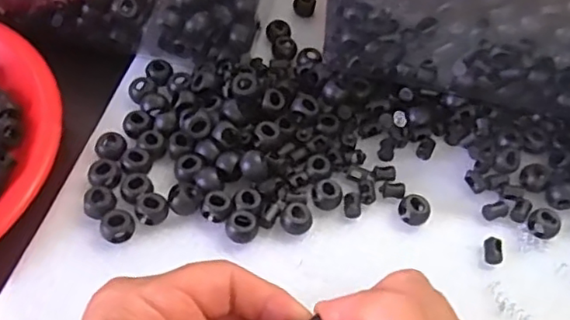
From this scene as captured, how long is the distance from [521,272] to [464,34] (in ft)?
0.458

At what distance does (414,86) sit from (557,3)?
99mm

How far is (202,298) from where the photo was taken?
0.245m

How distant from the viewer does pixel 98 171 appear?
0.334 m

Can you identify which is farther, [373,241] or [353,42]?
[353,42]

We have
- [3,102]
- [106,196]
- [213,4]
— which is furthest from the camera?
[213,4]

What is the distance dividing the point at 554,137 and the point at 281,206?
0.186 meters

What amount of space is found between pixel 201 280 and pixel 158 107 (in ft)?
0.504

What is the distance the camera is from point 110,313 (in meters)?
0.223

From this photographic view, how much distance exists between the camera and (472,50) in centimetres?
36.2

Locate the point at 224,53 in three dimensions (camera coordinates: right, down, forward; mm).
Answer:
(-40, -70, 397)

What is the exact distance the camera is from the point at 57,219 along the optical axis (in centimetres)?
32.6

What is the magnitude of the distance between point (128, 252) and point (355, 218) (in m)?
0.128

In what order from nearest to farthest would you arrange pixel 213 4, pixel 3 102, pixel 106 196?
pixel 106 196 < pixel 3 102 < pixel 213 4

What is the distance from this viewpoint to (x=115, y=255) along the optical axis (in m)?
0.317

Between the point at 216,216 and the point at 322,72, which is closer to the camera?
the point at 216,216

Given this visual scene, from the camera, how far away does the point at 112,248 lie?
319 mm

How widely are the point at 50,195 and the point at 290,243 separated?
135mm

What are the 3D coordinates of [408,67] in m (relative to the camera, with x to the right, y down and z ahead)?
(0.079, -0.059, 0.384)

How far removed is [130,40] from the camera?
0.404 metres

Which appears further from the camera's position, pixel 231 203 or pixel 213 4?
pixel 213 4

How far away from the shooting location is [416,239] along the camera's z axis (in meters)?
0.344

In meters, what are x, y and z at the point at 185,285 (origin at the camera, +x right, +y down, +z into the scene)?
(-0.040, 0.051, 0.243)
